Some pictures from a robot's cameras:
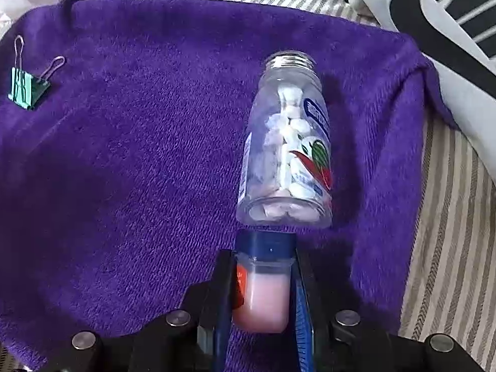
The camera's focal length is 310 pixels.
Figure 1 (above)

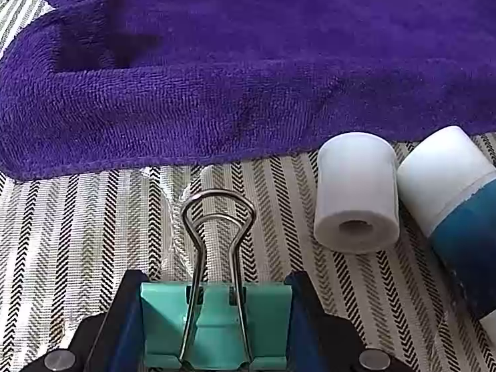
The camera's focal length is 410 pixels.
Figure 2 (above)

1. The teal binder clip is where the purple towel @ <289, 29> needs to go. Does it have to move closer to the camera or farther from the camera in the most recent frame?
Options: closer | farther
closer
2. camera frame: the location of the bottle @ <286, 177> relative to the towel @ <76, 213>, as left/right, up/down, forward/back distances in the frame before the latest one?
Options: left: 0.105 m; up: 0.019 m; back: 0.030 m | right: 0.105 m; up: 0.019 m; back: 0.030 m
right: 0.105 m; up: 0.019 m; back: 0.030 m
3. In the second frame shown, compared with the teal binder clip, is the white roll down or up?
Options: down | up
up
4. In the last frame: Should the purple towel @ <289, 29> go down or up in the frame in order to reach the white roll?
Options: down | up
down
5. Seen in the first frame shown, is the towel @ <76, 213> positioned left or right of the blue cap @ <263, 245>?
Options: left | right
left
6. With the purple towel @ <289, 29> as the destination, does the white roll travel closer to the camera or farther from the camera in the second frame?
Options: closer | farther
farther
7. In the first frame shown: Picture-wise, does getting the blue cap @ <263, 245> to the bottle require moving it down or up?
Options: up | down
up
